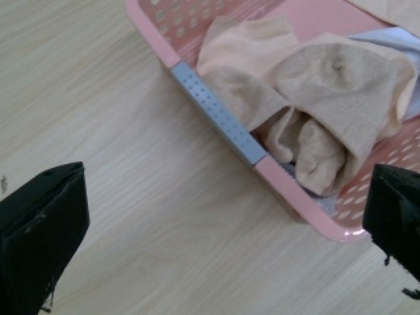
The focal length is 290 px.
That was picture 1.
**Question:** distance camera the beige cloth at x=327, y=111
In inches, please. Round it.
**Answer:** The beige cloth at x=327, y=111 lies at roughly 8 inches from the camera.

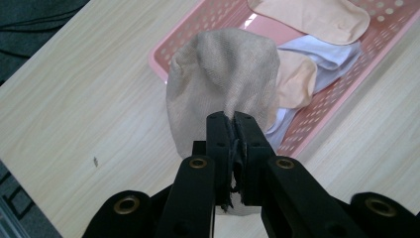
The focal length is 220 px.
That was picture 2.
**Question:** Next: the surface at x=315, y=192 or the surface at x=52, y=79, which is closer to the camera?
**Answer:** Of the two, the surface at x=315, y=192 and the surface at x=52, y=79, the one nearest the camera is the surface at x=315, y=192.

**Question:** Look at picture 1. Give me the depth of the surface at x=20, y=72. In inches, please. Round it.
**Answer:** From the lens, the surface at x=20, y=72 is about 11 inches away.

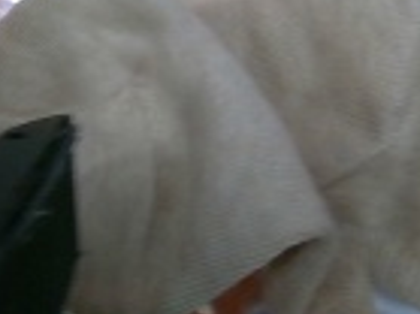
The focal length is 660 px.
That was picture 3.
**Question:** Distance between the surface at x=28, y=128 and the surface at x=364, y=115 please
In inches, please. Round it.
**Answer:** As the crow flies, the surface at x=28, y=128 to the surface at x=364, y=115 is 3 inches.

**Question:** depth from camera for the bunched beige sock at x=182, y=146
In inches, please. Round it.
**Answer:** From where the picture was taken, the bunched beige sock at x=182, y=146 is about 5 inches away.

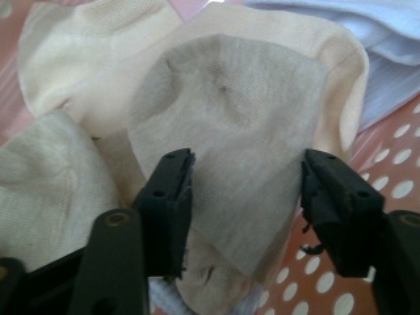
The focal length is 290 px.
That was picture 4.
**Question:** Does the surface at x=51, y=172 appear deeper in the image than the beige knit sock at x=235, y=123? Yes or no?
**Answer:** Yes

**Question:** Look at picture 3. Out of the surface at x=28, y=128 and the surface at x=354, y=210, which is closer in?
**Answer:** Depth-wise, of the surface at x=28, y=128 and the surface at x=354, y=210, the nearer is the surface at x=28, y=128.

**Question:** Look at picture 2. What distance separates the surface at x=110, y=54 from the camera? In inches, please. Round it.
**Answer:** Seen from the camera, the surface at x=110, y=54 lies at a depth of 14 inches.

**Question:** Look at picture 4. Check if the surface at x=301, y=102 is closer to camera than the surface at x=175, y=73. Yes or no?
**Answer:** Yes

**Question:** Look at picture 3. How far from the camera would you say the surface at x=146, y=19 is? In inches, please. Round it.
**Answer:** From the lens, the surface at x=146, y=19 is about 5 inches away.

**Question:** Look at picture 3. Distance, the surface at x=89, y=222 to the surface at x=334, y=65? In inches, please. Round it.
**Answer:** Between the surface at x=89, y=222 and the surface at x=334, y=65, the distance is 2 inches.

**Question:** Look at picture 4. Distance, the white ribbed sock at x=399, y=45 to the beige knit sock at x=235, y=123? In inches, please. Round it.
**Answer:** In the real scene, the white ribbed sock at x=399, y=45 and the beige knit sock at x=235, y=123 are separated by 3 inches, point to point.

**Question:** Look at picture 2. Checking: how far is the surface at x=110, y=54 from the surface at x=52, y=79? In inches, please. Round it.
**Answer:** The direct distance between the surface at x=110, y=54 and the surface at x=52, y=79 works out to 4 inches.

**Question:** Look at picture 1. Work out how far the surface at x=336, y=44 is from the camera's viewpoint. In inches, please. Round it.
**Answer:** The z-distance from the camera to the surface at x=336, y=44 is 9 inches.

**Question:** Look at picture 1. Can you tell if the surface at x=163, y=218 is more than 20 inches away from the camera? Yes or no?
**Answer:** No

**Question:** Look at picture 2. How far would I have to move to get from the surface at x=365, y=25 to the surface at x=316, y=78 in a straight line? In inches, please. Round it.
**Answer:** The surface at x=365, y=25 and the surface at x=316, y=78 are 4 inches apart.

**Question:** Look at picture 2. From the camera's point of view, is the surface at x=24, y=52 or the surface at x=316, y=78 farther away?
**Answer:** Measured from the camera, the farther of the surface at x=316, y=78 and the surface at x=24, y=52 is the surface at x=24, y=52.

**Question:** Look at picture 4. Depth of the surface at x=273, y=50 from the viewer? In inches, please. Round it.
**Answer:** The camera sees the surface at x=273, y=50 at a depth of 4 inches.

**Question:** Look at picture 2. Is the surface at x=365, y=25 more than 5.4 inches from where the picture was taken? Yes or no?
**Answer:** Yes

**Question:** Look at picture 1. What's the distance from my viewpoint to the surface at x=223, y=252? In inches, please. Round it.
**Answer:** From where the picture was taken, the surface at x=223, y=252 is about 9 inches away.

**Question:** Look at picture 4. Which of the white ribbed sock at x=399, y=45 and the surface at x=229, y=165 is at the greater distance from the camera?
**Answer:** Comparing how far the white ribbed sock at x=399, y=45 and the surface at x=229, y=165 are from the camera, the farther is the white ribbed sock at x=399, y=45.

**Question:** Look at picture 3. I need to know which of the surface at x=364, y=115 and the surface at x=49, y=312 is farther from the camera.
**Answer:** Of the surface at x=364, y=115 and the surface at x=49, y=312, the one sitting further away is the surface at x=364, y=115.

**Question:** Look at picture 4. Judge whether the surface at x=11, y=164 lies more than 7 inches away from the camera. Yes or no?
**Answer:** No

